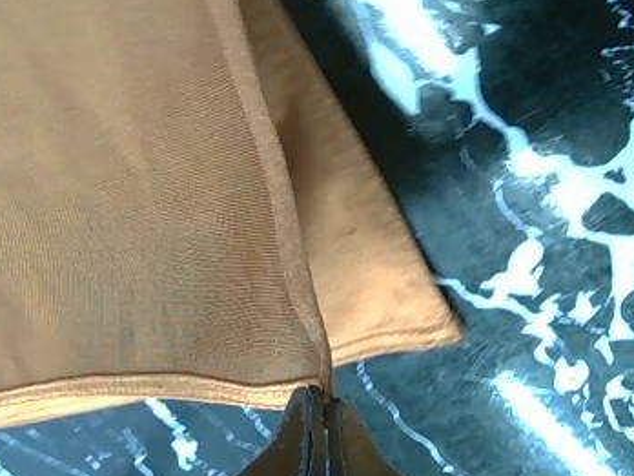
* **closer one (the spot at (61, 104), the spot at (418, 449)):** the spot at (61, 104)
* **the spot at (623, 190) distance from lens:** 14.2 cm
* **which nearer the spot at (203, 393) vs the spot at (101, 429):** the spot at (203, 393)
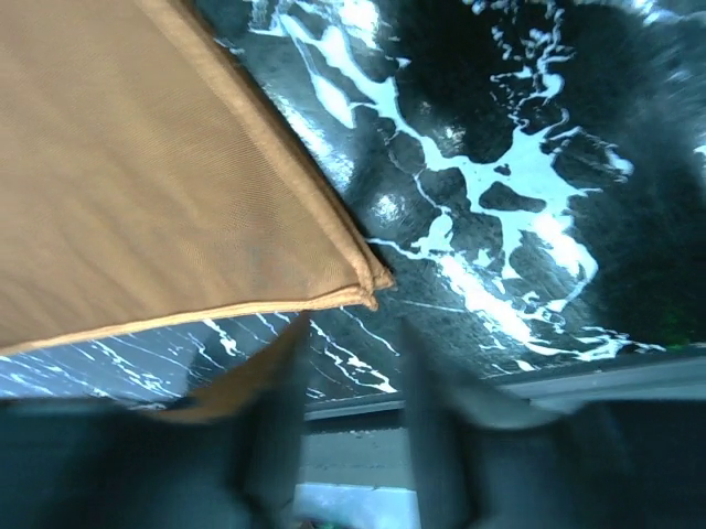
* **closer one (the spot at (340, 371), the spot at (499, 445)):** the spot at (499, 445)
* **the spot at (266, 36) distance from lens:** 10.2 cm
* **which nearer the spot at (74, 179) vs the spot at (217, 22):** the spot at (217, 22)
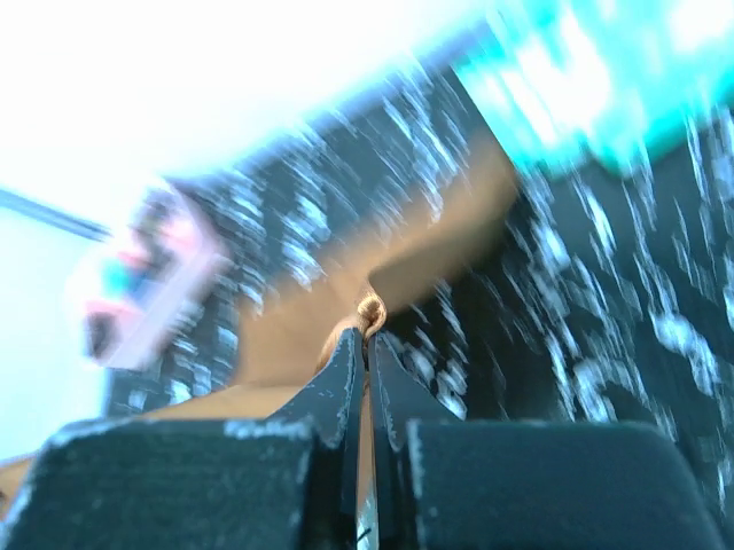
* **closer one (the spot at (220, 135), the spot at (494, 67)):** the spot at (494, 67)
* **the spot at (458, 279) distance from lens:** 53.3 cm
* **which nearer the spot at (629, 379) vs the spot at (149, 41):** the spot at (629, 379)
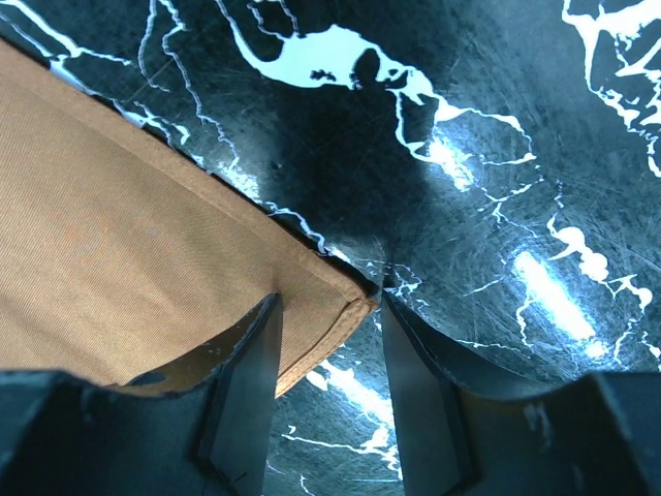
* **closer one (the spot at (284, 219), the spot at (303, 401)):** the spot at (284, 219)
* **the spot at (551, 254) distance from lens:** 13.8 cm
* **which nearer the spot at (467, 100) vs the spot at (575, 224):** the spot at (467, 100)
